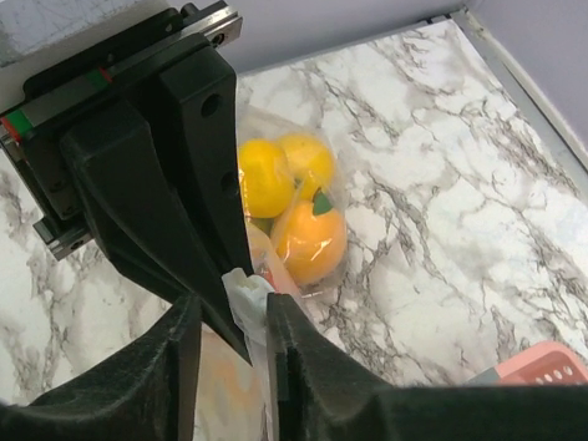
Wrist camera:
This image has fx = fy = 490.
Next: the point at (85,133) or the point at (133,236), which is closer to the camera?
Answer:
the point at (85,133)
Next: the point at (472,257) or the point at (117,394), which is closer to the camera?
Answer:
the point at (117,394)
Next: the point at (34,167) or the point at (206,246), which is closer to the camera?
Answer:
the point at (34,167)
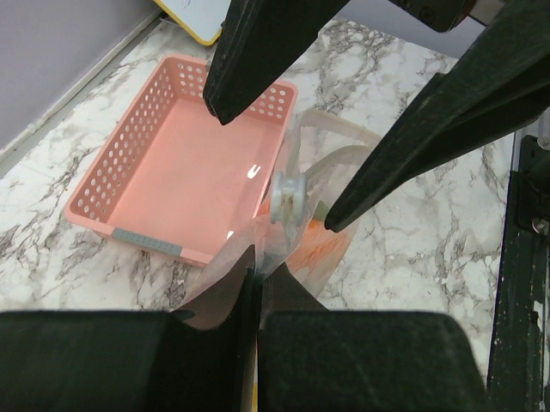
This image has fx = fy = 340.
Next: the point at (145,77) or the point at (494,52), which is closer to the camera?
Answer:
the point at (494,52)
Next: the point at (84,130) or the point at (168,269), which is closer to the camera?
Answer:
the point at (168,269)
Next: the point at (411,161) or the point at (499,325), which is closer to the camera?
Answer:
the point at (411,161)
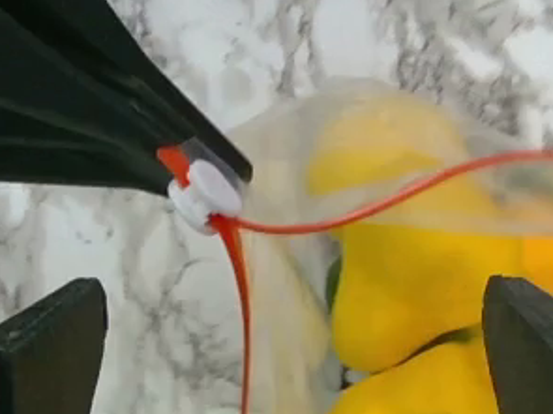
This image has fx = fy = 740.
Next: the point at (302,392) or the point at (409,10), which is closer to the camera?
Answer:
the point at (302,392)
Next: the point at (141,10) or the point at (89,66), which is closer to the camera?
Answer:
the point at (89,66)
